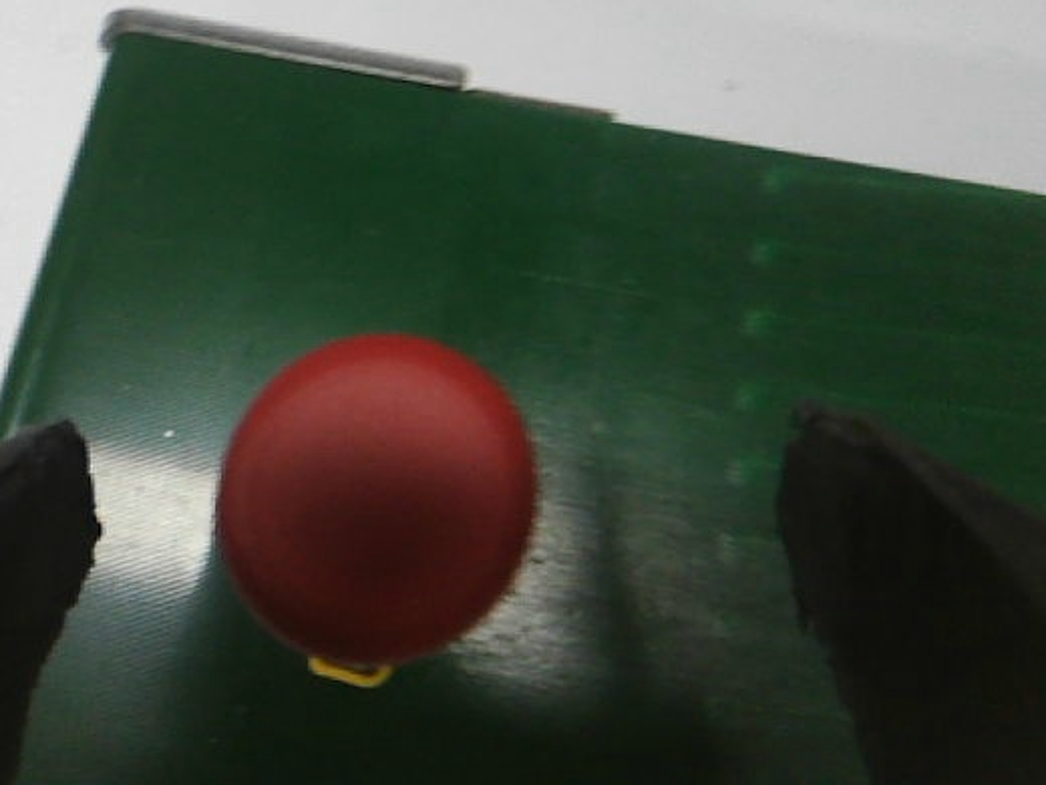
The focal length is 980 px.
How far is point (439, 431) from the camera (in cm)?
13.1
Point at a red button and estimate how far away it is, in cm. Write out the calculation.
Pixel: (379, 488)
Opposite edges: (344, 661), (409, 336)
Size in pixels = sqrt((409 - 344)**2 + (661 - 336)**2) = 331 px
Real size ~ 4.4 cm
Distance from the camera = focal length * real size / size in pixels = 980 * 4.4 / 331 = 13.0 cm
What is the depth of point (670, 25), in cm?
29.8
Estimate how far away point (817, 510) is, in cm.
10.1
